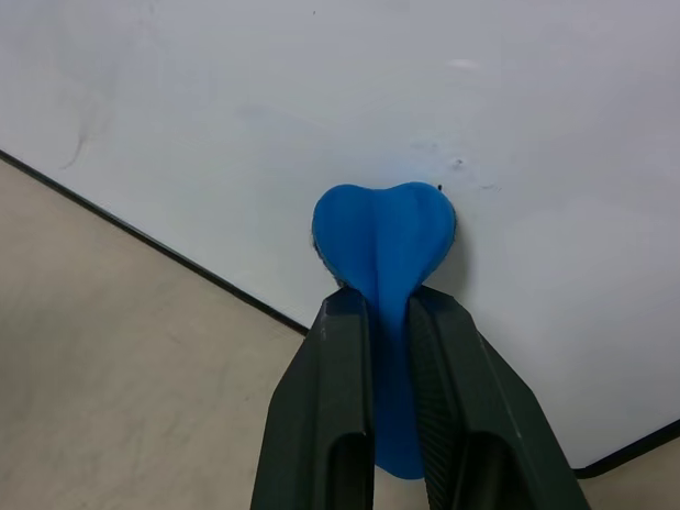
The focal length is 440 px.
<question>Taking 200mm as the threshold, is the eraser at [383, 230] beyond it from the camera? Write 1 for yes and 0 for no.</question>
<answer>0</answer>
<question>Camera-to-point [509, 108] range?</question>
<answer>around 93mm</answer>
<question>I'd like the distance from the camera to point [251, 273].</question>
<answer>around 152mm</answer>
<question>Which has the lower depth value, point [331, 100] or point [142, 290]?</question>
<answer>point [331, 100]</answer>
